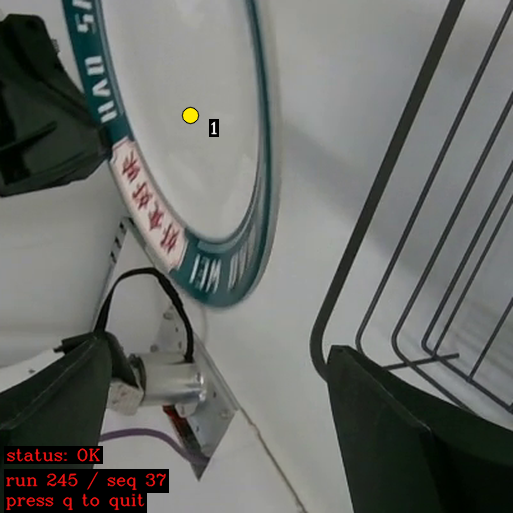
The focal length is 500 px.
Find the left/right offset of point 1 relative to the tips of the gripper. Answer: 1.0 centimeters left.
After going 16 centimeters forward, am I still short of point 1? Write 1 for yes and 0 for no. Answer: 0
